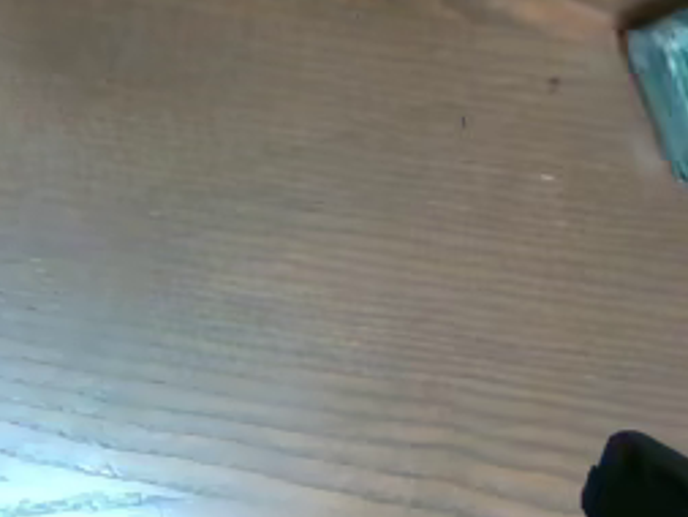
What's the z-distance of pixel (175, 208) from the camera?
306 mm
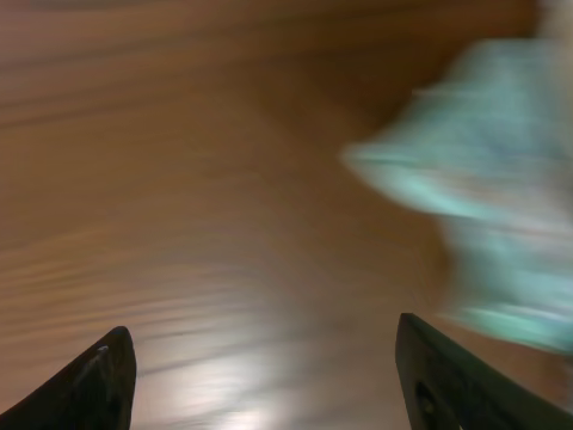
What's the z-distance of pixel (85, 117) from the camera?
188 mm
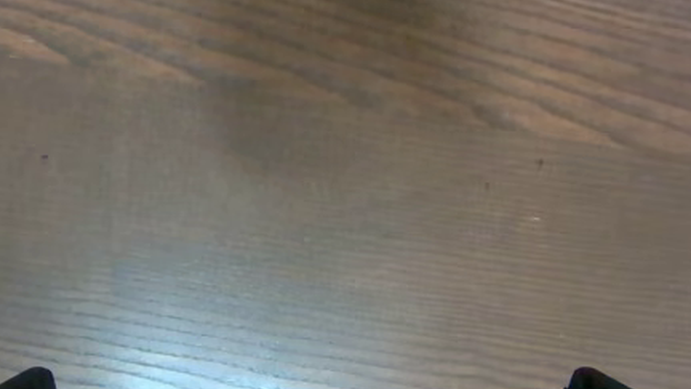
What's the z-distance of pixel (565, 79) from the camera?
345 mm
